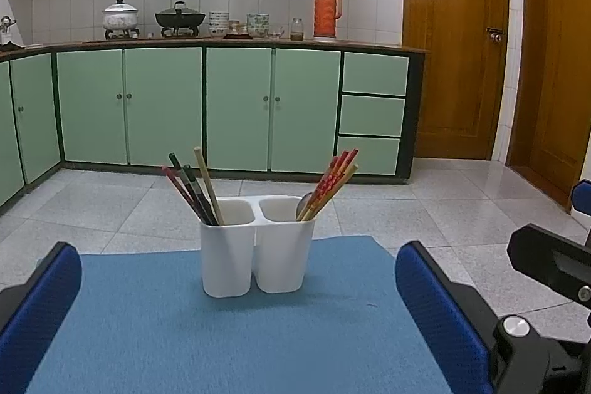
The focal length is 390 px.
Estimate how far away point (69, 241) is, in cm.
146.6
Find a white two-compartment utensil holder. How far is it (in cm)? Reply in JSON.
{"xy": [262, 240], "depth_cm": 47.0}
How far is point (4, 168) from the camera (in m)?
1.630
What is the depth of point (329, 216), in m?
1.748
